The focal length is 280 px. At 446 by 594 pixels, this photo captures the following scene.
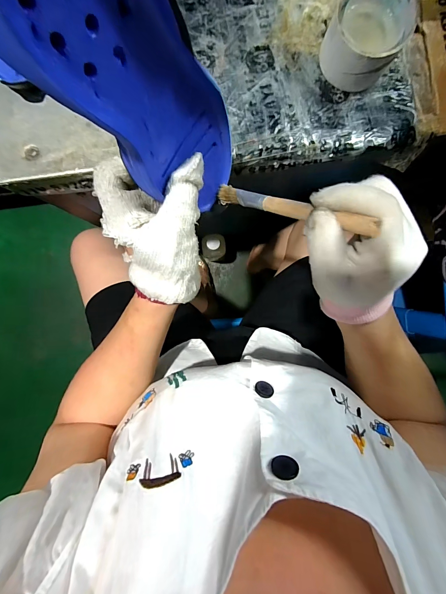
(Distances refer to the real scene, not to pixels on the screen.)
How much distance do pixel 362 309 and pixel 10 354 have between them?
51.88 inches

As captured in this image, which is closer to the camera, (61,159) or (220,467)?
(220,467)

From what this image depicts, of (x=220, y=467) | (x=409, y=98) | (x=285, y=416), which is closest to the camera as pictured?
(x=220, y=467)

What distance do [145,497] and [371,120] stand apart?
0.426 metres

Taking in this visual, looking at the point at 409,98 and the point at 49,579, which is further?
the point at 409,98

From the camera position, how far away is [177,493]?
188mm

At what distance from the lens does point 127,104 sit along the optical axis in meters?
0.154

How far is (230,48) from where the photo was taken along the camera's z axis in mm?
317

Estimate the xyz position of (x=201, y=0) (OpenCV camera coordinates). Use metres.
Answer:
(-0.025, -0.342, 0.314)

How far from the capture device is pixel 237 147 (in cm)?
32.1

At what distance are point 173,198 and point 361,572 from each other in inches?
10.52

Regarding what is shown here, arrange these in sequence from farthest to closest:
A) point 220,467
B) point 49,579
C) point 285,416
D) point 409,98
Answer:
point 409,98 → point 285,416 → point 220,467 → point 49,579

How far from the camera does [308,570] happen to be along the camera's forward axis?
0.556ft

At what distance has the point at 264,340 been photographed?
0.379 metres

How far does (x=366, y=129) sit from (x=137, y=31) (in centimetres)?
29.0

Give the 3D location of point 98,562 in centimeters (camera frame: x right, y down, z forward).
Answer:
(-6.7, 14.5, 16.1)

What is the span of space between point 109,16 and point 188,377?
0.251 m

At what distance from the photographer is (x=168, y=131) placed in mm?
192

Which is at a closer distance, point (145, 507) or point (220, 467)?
point (145, 507)

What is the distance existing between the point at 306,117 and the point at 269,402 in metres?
0.315

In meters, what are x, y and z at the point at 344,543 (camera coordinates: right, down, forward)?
(0.075, 0.153, 0.179)

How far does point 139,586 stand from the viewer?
0.503ft

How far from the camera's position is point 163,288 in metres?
0.248
